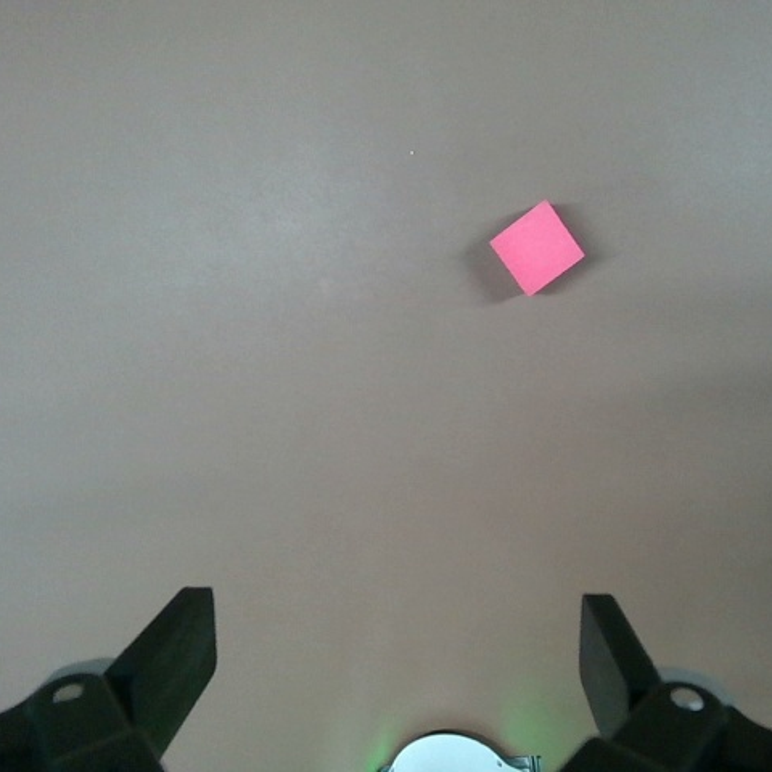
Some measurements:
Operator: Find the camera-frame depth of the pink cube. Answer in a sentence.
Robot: From the viewpoint of this photo, the pink cube is 54.0cm away.
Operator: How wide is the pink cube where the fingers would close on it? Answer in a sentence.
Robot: The width across the pink cube works out to 5.8cm.
